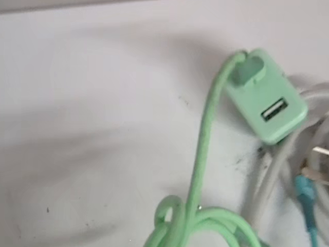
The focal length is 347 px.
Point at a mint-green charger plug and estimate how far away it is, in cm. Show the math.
Pixel: (265, 101)
Opposite edges: (239, 63), (290, 132)
Size in the image = √((290 − 239)² + (132 − 63)²) = 86 px
Actual size ≈ 4.5 cm
Depth = focal length × actual size ÷ size in the image = 347 × 4.5 ÷ 86 = 18.2 cm
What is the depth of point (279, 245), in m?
0.191
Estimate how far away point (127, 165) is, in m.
0.182
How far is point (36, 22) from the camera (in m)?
0.200
